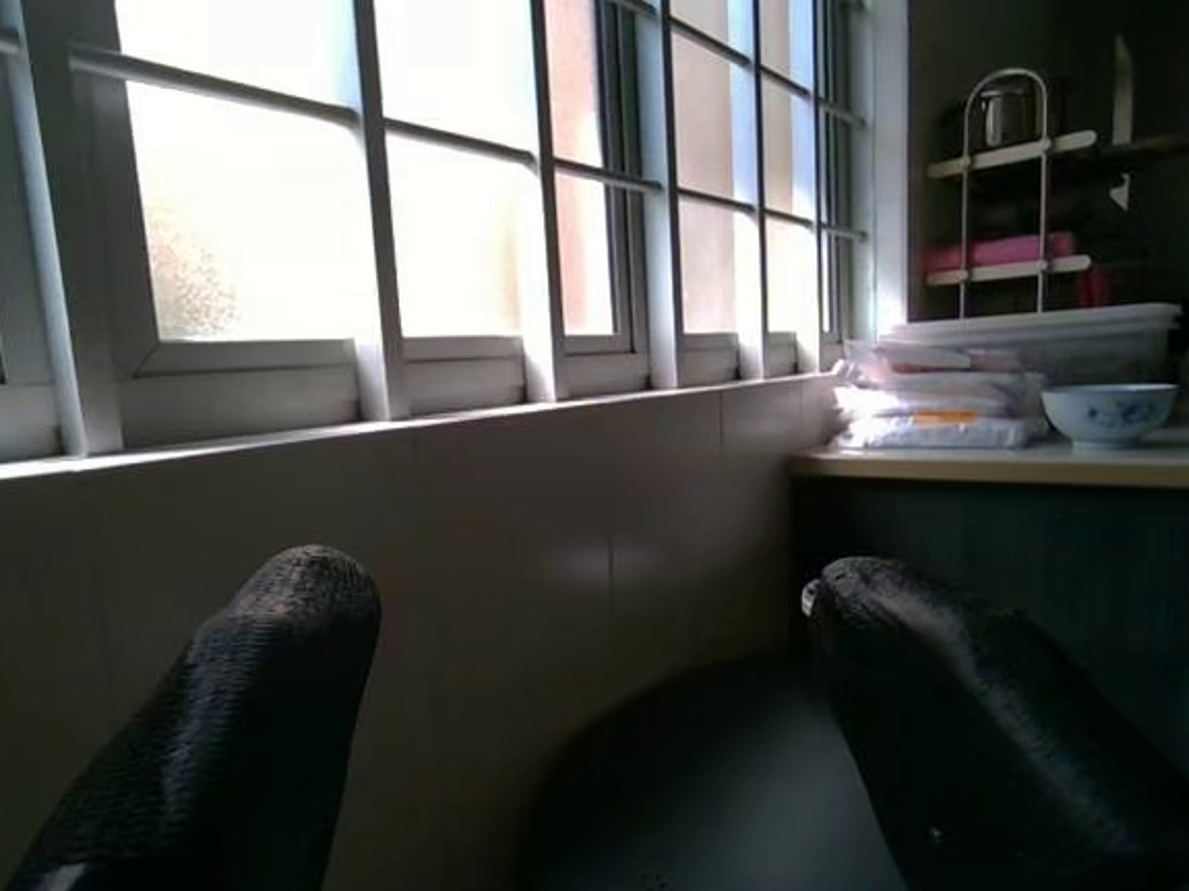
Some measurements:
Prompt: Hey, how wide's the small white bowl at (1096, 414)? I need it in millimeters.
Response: It measures about 60 millimeters.

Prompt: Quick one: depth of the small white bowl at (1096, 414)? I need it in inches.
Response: Roughly 30.4 inches from the viewpoint.

